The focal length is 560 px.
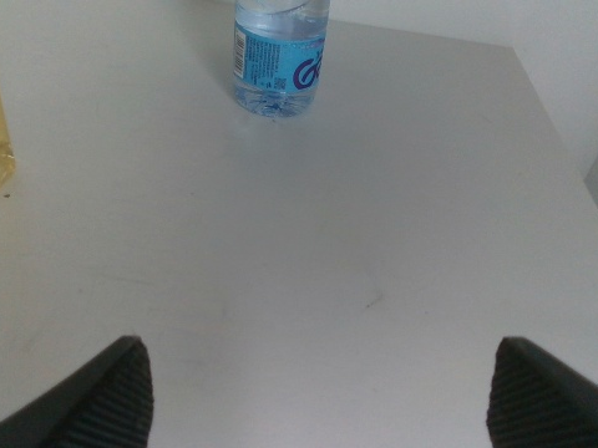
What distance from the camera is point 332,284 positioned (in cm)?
30.3

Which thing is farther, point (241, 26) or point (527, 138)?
point (527, 138)

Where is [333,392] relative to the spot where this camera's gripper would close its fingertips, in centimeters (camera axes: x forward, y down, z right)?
(13.1, 4.2, 1.0)

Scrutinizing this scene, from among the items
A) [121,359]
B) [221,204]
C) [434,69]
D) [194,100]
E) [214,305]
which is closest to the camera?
[121,359]

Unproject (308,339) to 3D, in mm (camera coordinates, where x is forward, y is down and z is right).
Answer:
(272, 56, 4)

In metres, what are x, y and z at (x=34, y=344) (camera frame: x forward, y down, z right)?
(0.247, 0.053, -0.117)

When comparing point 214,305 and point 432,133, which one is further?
point 432,133

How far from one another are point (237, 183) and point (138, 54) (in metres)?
0.204

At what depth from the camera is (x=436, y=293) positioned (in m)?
0.310

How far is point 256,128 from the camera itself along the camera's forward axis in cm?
41.9

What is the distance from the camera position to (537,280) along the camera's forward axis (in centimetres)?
33.0

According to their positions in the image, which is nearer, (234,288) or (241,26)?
(234,288)

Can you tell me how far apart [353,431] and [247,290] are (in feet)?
0.296

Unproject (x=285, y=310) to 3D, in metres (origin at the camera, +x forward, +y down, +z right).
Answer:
(0.284, 0.044, -0.007)

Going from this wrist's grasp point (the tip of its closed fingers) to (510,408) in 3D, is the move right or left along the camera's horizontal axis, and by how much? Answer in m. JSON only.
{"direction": "right", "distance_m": 0.035}

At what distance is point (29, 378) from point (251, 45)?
25.3 centimetres

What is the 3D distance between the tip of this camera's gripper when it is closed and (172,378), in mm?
143

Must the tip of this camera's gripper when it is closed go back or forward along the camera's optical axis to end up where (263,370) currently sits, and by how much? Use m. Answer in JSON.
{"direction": "forward", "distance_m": 0.135}

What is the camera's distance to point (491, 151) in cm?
44.2

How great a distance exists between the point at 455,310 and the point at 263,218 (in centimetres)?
12.1

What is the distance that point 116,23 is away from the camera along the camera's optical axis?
538 mm

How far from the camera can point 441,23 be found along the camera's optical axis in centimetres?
58.7

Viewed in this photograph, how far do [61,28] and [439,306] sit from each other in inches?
16.74

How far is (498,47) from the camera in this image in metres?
0.624

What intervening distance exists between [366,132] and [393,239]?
127mm

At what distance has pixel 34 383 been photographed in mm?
233

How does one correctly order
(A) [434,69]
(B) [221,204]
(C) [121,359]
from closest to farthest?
1. (C) [121,359]
2. (B) [221,204]
3. (A) [434,69]
